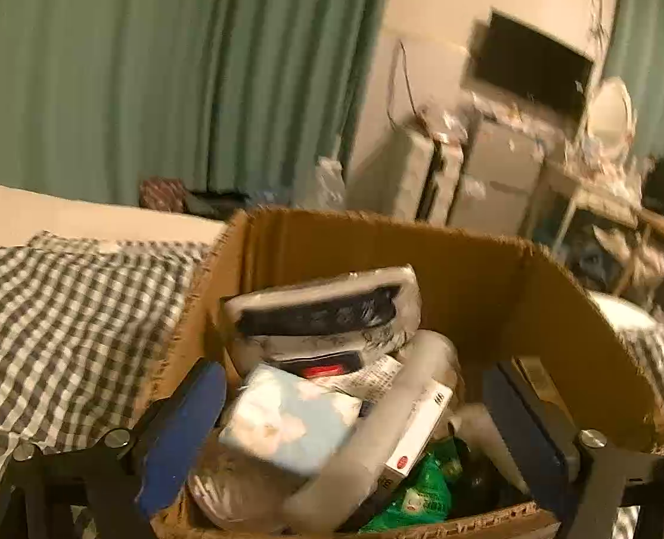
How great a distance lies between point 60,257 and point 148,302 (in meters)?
0.122

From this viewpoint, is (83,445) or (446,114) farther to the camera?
(446,114)

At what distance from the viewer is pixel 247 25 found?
166.2 cm

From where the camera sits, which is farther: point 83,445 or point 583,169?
point 583,169

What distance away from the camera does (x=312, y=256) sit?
0.294 meters

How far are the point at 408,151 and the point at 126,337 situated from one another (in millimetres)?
1490

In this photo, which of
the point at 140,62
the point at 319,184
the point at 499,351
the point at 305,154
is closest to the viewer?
the point at 499,351

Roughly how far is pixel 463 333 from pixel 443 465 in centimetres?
17.3

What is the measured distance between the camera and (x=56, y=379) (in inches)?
9.54

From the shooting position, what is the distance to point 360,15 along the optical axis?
161.4cm

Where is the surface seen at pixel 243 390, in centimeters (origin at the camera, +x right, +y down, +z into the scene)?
(-4.5, 6.1, 17.5)

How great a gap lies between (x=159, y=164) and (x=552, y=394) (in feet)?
6.217

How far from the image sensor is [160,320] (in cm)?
34.1

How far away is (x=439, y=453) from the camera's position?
192 mm

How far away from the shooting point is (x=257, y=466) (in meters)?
0.147

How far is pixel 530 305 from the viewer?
29.6 cm

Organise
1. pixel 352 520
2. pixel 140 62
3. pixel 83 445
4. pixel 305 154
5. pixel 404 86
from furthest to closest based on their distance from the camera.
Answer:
1. pixel 305 154
2. pixel 404 86
3. pixel 140 62
4. pixel 83 445
5. pixel 352 520

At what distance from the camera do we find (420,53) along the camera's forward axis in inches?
66.02

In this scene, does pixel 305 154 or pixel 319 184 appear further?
pixel 305 154

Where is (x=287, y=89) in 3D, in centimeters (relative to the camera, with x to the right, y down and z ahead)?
(-25.7, -99.6, 185.2)

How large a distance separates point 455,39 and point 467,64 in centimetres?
15.6

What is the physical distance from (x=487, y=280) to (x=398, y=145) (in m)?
1.585

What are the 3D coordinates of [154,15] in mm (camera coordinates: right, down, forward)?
(-721, -994, 1068)
